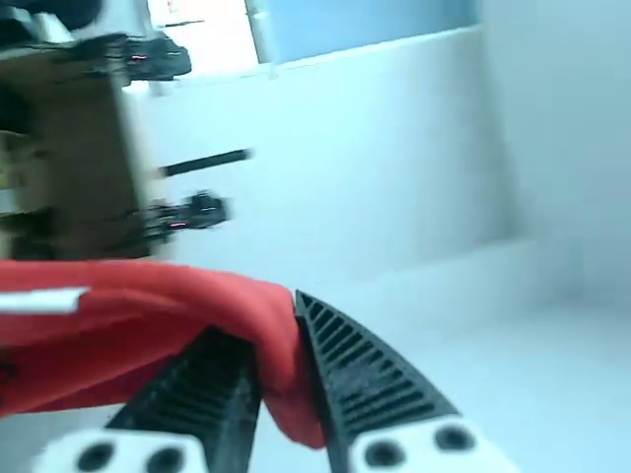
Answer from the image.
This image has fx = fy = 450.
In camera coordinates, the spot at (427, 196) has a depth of 89.3 inches.
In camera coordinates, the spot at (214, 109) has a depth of 81.4 inches.
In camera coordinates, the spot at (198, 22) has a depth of 89.8 inches.
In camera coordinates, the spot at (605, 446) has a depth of 45.8 inches.
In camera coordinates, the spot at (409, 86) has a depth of 89.0 inches.
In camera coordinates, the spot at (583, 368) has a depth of 60.7 inches.
